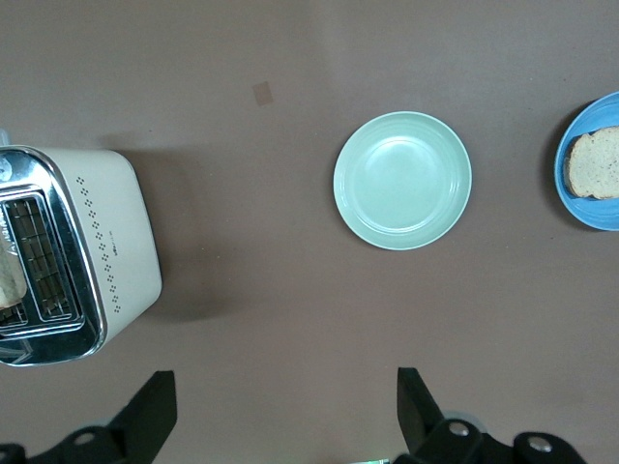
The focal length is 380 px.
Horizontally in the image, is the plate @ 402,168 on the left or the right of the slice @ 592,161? Left
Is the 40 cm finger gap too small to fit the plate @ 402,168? Nope
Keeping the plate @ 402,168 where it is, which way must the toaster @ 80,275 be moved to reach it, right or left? Right
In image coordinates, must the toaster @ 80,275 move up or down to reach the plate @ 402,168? Up
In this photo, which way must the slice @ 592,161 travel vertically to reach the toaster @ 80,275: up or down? Down
